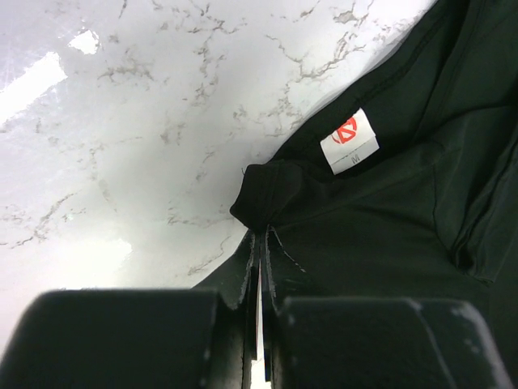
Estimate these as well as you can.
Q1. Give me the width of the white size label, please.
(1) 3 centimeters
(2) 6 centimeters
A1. 1

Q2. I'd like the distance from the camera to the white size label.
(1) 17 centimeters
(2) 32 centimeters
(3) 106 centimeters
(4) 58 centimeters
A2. 1

